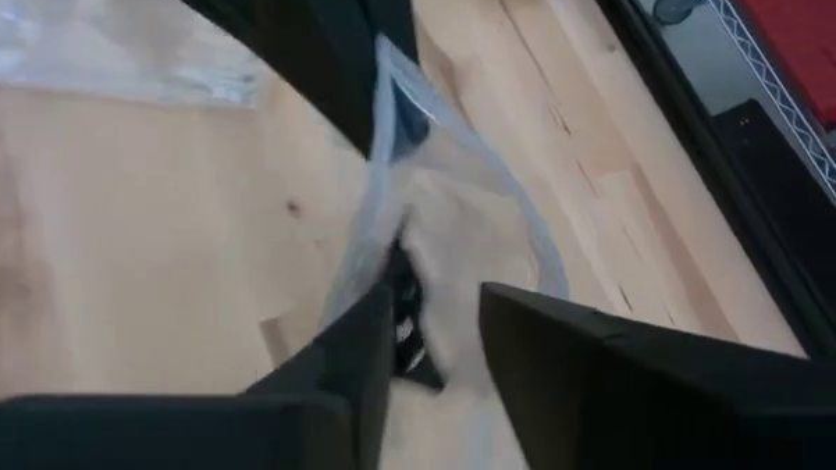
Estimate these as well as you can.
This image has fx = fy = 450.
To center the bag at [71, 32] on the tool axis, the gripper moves 21 centimetres to the left and 7 centimetres up.
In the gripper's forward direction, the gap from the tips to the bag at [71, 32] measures 20 centimetres.
